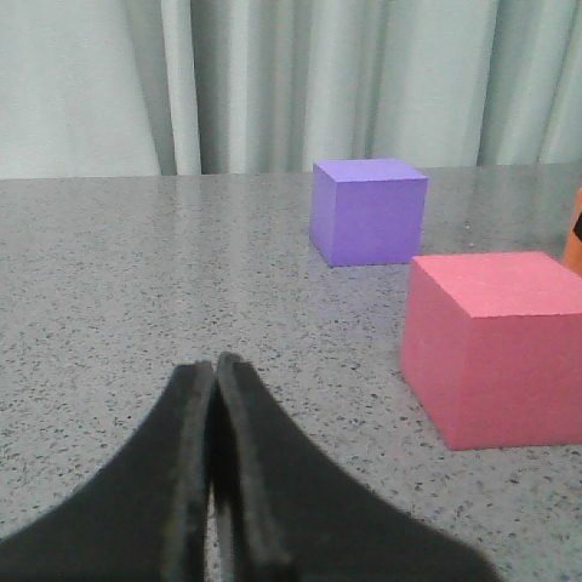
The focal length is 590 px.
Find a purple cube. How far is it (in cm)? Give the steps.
Pixel: (369, 200)
Opposite edges: (312, 212), (422, 212)
Apparent span = 422 - 312 = 110 px
Real span ≈ 7.7 cm
Distance = focal length × real span / apparent span = 590 × 7.7 / 110 = 41.3 cm
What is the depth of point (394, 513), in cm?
6.8
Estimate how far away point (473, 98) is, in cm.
63.0
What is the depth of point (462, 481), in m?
0.216
